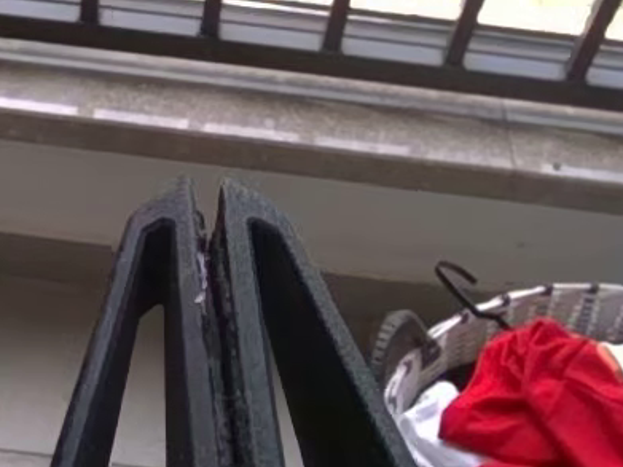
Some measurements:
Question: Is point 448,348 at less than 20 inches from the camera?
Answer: Nope.

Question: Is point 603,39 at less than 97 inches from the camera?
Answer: Yep.

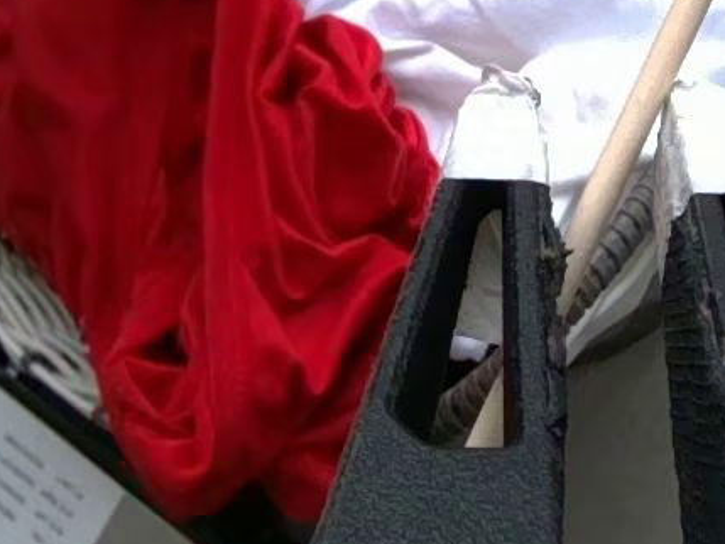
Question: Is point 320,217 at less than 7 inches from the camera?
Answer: Nope.

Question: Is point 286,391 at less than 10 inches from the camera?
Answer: Nope.

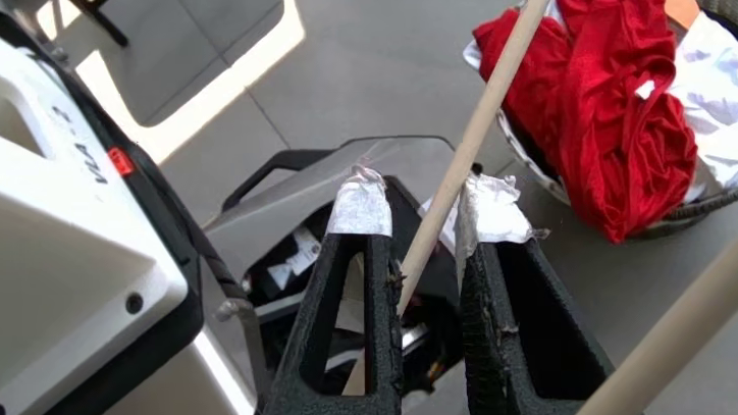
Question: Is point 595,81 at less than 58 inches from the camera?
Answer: Yep.

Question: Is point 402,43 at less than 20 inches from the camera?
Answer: Nope.

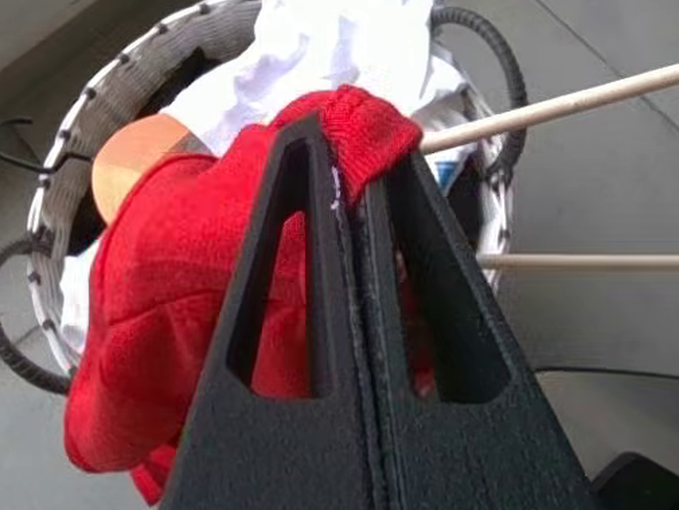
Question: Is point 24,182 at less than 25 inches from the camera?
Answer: Nope.

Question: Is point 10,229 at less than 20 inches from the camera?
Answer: Nope.

